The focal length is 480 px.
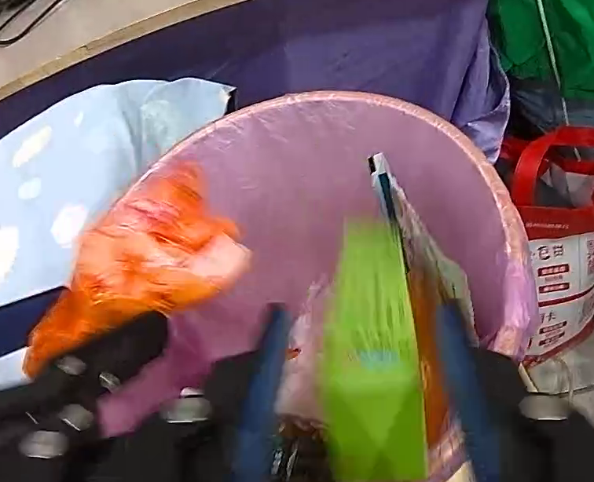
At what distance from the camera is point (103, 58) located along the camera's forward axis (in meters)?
0.479

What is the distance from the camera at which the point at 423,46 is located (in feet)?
1.781

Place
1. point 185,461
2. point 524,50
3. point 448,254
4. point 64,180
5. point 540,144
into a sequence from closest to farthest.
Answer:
1. point 185,461
2. point 448,254
3. point 64,180
4. point 524,50
5. point 540,144

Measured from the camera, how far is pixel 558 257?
0.644 metres

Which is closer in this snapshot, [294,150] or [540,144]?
[294,150]

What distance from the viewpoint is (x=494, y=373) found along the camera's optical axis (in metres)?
0.089

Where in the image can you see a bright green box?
[373,362]

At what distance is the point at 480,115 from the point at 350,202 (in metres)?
0.387

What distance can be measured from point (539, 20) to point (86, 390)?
1.953ft

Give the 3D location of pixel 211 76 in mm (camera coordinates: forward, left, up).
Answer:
(585, 112, 204)

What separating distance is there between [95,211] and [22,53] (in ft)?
1.206

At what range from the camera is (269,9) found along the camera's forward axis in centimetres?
51.4

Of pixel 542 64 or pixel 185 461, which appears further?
pixel 542 64

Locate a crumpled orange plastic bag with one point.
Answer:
(149, 252)

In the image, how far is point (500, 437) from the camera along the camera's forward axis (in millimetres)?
73

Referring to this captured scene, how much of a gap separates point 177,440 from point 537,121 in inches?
26.92

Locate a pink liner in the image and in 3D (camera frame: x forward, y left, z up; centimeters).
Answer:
[283,158], at (31.3, 0.9, 5.3)

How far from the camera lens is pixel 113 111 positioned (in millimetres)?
422

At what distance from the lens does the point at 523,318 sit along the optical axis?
17.0 centimetres

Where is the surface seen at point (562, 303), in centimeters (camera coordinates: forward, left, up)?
(68.5, -41.6, -10.7)
